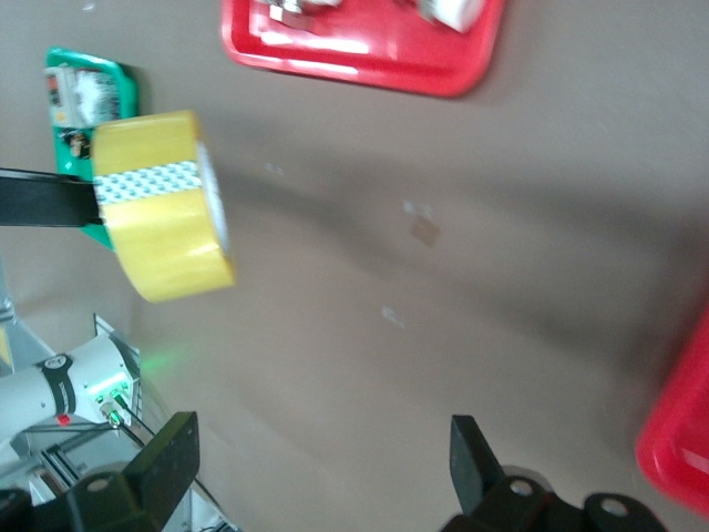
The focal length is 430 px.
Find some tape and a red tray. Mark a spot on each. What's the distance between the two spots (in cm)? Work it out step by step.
Tape: at (158, 200), depth ≈ 21.6 cm
Red tray: at (378, 43), depth ≈ 42.6 cm
Difference across the image ≈ 22.5 cm
Depth difference = 42.6 - 21.6 = 21.0 cm
Straight-line distance = sqrt(difference across the image^2 + depth difference^2) = sqrt(22.5^2 + 21.0^2) = 30.8 cm
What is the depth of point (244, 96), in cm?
55.5
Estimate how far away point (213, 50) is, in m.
0.57
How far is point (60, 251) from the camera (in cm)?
103.6
